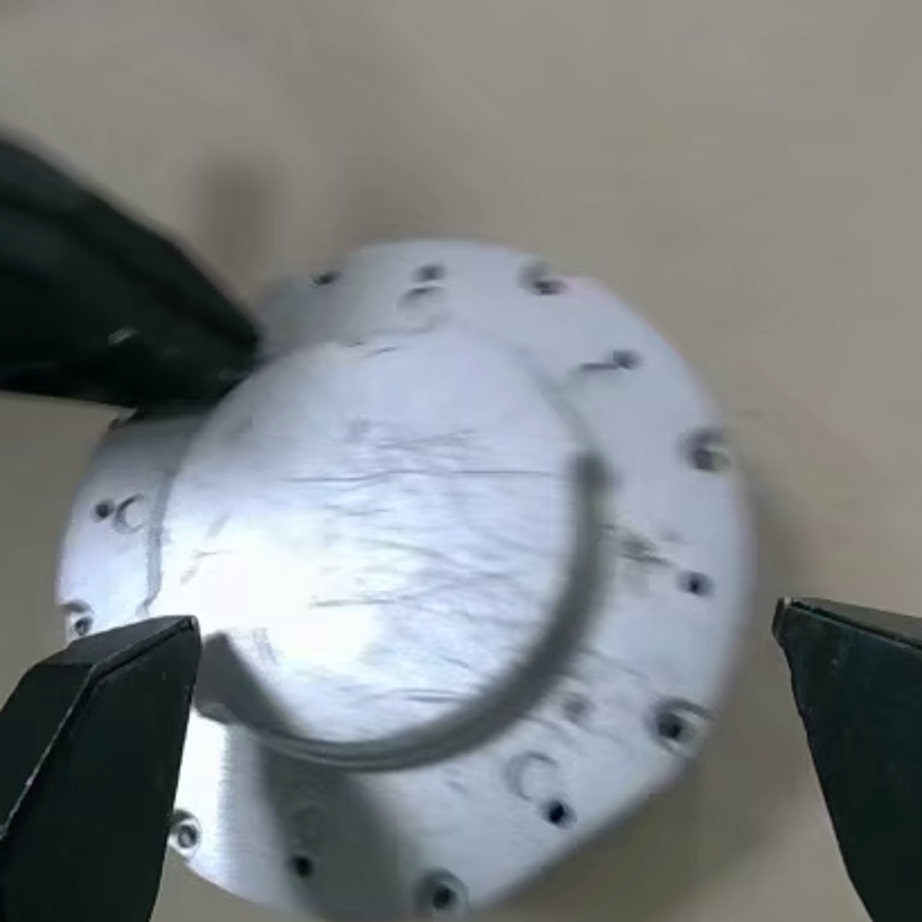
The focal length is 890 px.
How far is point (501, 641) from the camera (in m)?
0.10
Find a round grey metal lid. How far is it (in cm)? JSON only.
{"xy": [449, 539], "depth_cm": 10.6}
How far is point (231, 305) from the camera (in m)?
0.12
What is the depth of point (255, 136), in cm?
17.8
